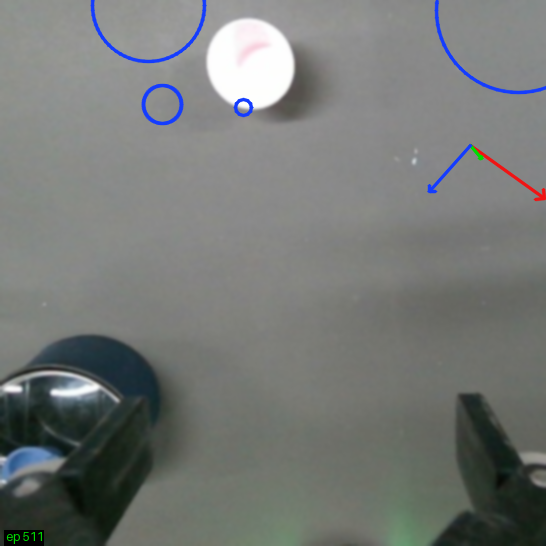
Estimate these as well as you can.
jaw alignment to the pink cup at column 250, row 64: left 7.5 centimeters, up 19.2 centimeters
